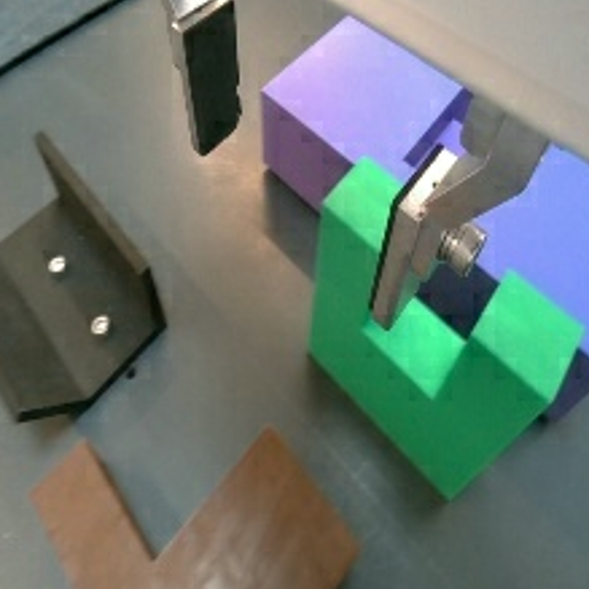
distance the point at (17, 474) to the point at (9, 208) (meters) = 0.157
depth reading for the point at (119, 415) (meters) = 0.237
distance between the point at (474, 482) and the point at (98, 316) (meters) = 0.232
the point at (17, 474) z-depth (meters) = 0.220
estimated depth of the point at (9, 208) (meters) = 0.298
